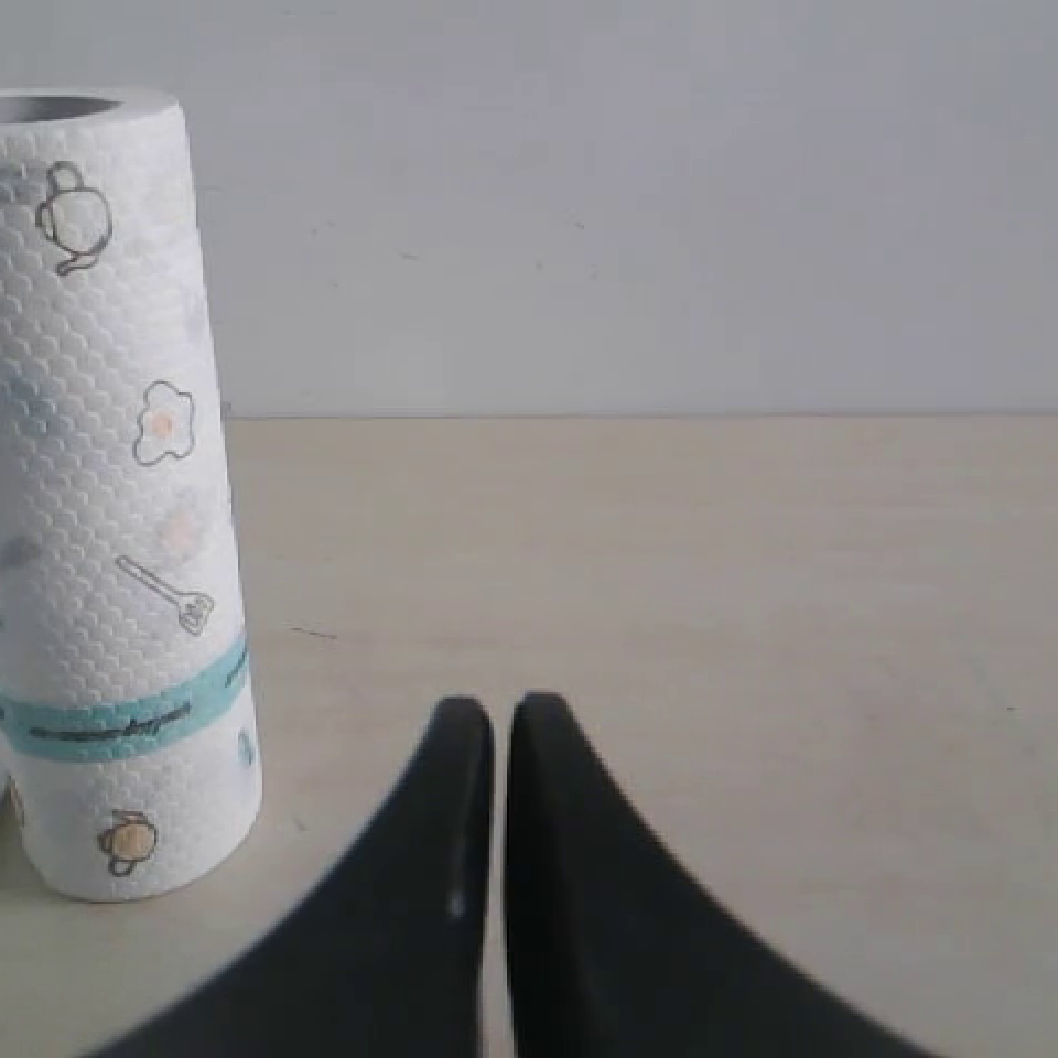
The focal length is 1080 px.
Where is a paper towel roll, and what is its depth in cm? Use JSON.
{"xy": [31, 214], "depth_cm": 26.7}
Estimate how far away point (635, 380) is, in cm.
69.8
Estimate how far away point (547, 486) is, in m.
0.630
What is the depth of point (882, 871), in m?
0.370
